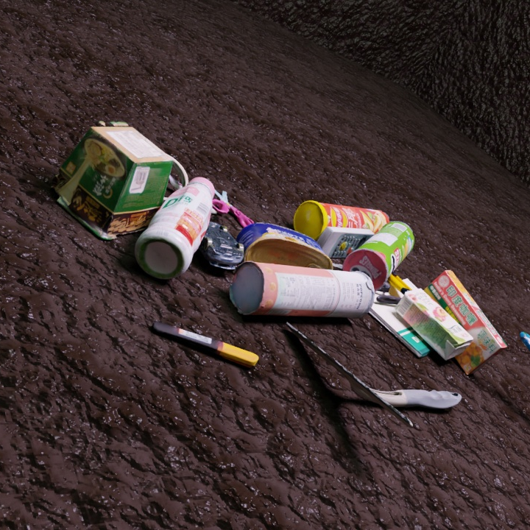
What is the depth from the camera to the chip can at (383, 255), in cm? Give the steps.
Edges: (403, 222), (363, 272)
Physical size across the line of sight ≈ 10.8 cm
Apparent size = sqrt((403 - 363)^2 + (272 - 222)^2) = 64 px
Focal length ≈ 680 px
Depth = focal length * physical size / apparent size = 680 * 10.8 / 64 = 114.8 cm
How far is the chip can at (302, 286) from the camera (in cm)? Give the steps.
Edges: (229, 288), (375, 293)
Physical size across the line of sight ≈ 20.0 cm
Apparent size = sqrt((375 - 229)^2 + (293 - 288)^2) = 146 px
Depth = focal length * physical size / apparent size = 680 * 20.0 / 146 = 93.2 cm
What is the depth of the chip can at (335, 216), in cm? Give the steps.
Edges: (296, 209), (388, 222)
Physical size across the line of sight ≈ 16.9 cm
Apparent size = sqrt((388 - 296)^2 + (222 - 209)^2) = 93 px
Depth = focal length * physical size / apparent size = 680 * 16.9 / 93 = 123.6 cm
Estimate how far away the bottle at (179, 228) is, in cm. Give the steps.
Edges: (202, 177), (151, 276)
Physical size across the line of sight ≈ 14.6 cm
Apparent size = sqrt((202 - 151)^2 + (276 - 177)^2) = 111 px
Depth = focal length * physical size / apparent size = 680 * 14.6 / 111 = 89.4 cm
